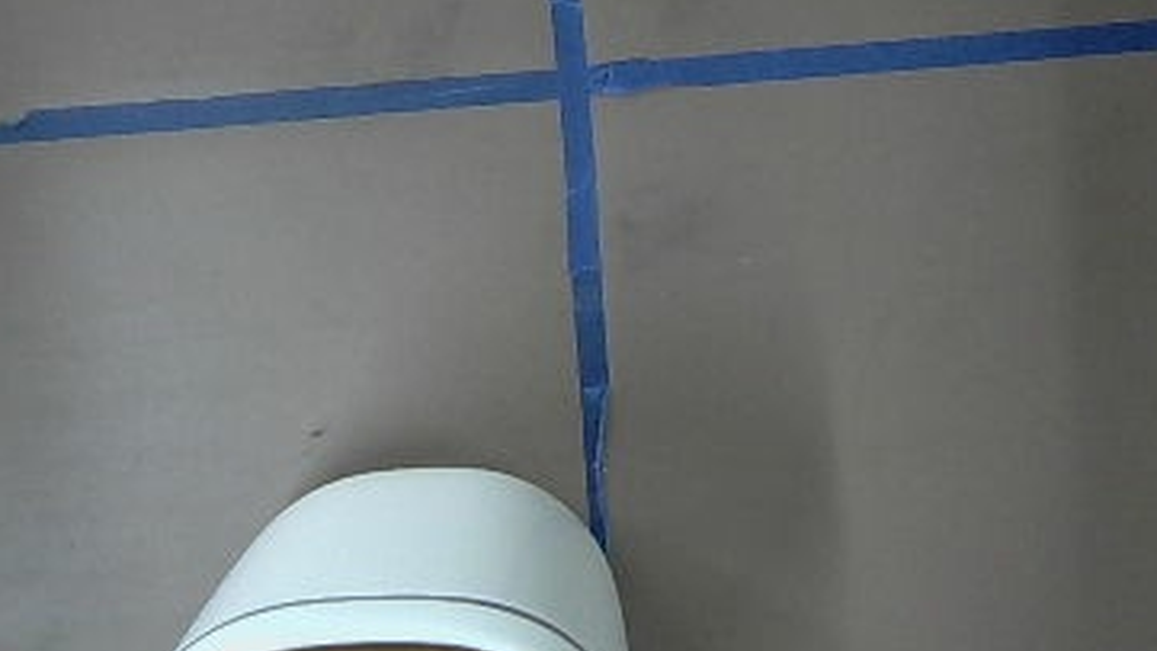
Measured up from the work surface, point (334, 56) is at 0.000 metres.
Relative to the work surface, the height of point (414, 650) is 0.133 metres.
